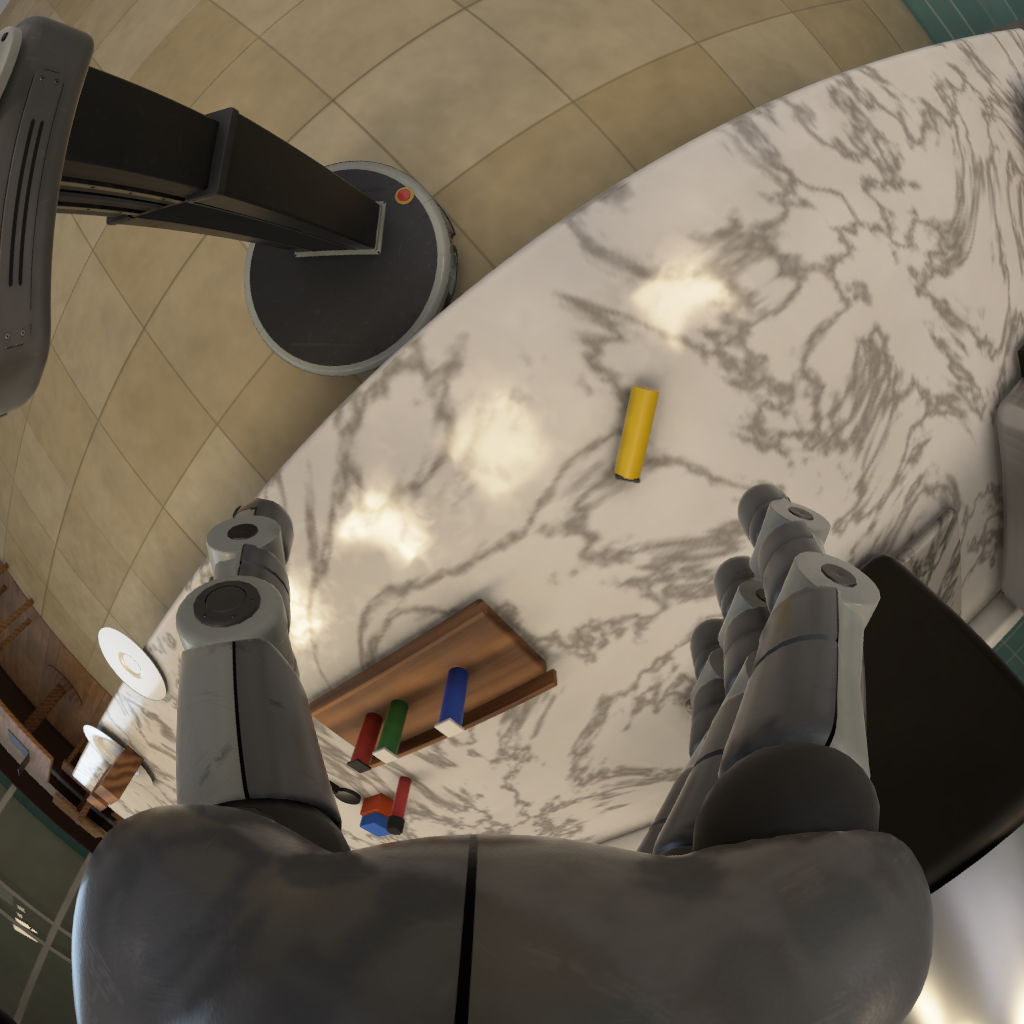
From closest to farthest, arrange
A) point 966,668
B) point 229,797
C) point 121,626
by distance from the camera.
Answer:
point 229,797 < point 966,668 < point 121,626

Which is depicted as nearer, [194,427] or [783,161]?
[783,161]

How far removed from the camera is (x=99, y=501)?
1567 mm

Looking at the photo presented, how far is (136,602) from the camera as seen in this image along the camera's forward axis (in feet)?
5.95

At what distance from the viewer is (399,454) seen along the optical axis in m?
0.43

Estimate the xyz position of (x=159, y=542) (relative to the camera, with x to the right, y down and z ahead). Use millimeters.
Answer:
(-1637, 142, 1643)

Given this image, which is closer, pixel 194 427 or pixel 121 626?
pixel 194 427

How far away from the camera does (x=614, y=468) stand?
0.43 metres

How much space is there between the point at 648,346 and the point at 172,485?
1930 mm

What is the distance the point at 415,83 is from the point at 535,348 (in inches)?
53.30

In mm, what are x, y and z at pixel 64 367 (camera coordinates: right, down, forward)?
(-2103, -679, 1286)

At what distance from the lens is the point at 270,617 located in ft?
0.30

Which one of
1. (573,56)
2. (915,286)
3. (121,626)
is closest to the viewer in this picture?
(915,286)

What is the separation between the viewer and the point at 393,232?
3.088ft

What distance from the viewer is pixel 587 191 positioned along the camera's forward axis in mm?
1095

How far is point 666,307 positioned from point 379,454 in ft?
1.02

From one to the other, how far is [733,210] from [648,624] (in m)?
0.46

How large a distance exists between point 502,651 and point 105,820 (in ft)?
21.12

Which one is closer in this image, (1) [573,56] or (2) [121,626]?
(1) [573,56]

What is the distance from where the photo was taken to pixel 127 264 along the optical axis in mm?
1131

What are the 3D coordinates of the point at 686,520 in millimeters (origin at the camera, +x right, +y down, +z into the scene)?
(186, 9, 456)

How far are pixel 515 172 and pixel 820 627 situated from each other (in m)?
1.45

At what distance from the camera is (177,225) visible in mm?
472
